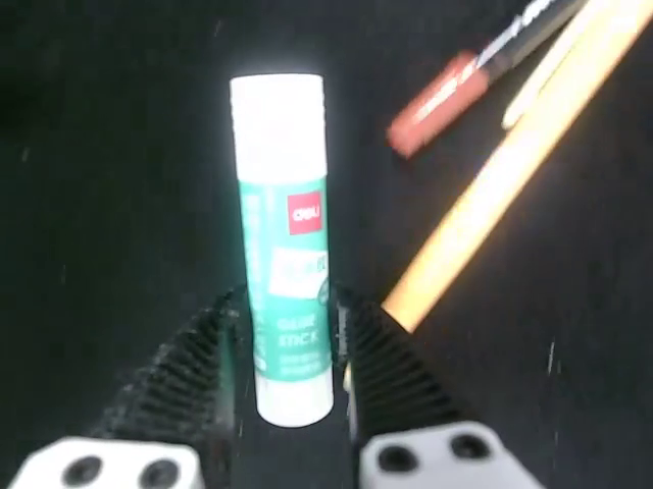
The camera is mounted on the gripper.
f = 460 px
Distance of the red-capped pen @ (444, 97) from camera < 6.4in? yes
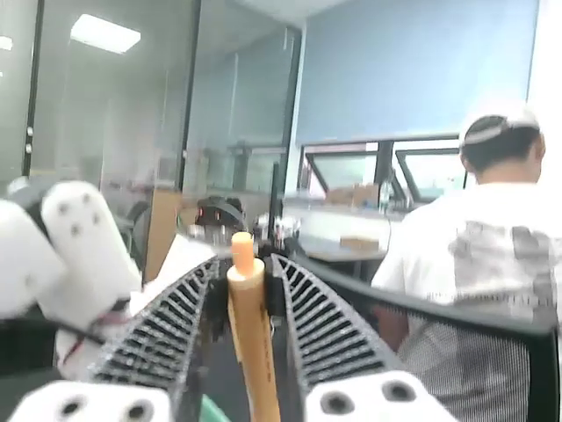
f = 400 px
Distance of the point at (220, 79) from camera < 200in? yes
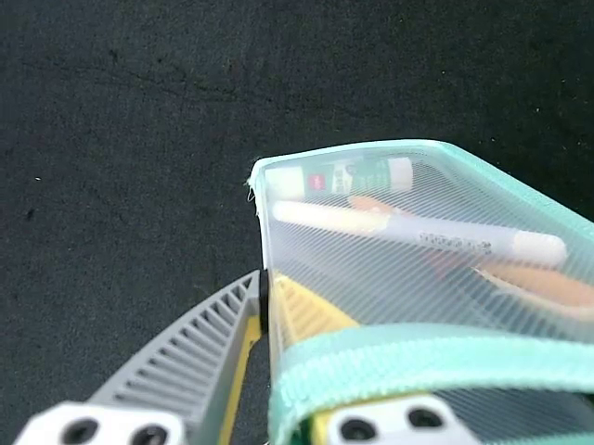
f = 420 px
Distance of the point at (23, 302) from camera < 4.8in? no
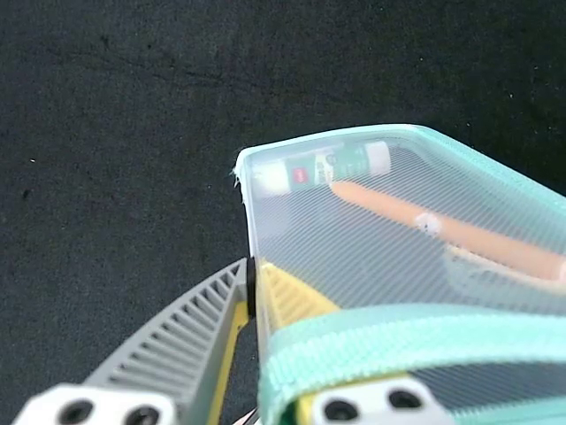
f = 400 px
Distance of the point at (264, 146) from camera < 6in? no
